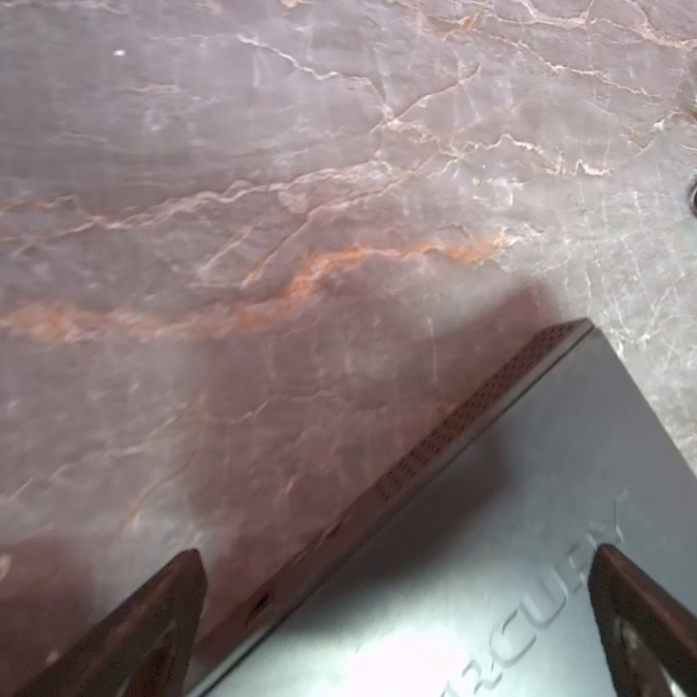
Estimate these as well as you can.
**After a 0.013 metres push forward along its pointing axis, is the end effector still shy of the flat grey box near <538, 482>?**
Yep

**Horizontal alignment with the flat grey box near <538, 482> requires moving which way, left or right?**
Right

